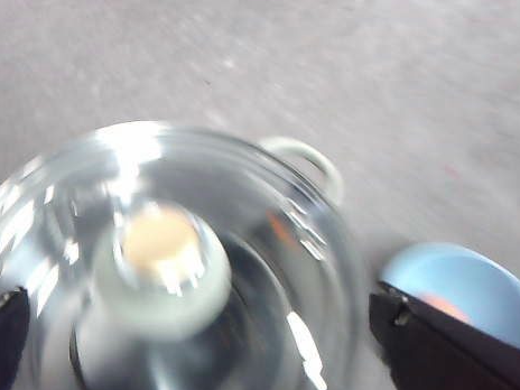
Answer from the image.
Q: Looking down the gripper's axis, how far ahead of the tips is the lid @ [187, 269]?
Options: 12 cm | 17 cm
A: 12 cm
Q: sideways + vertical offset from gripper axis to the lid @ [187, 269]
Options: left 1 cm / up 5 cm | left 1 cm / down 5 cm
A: left 1 cm / down 5 cm
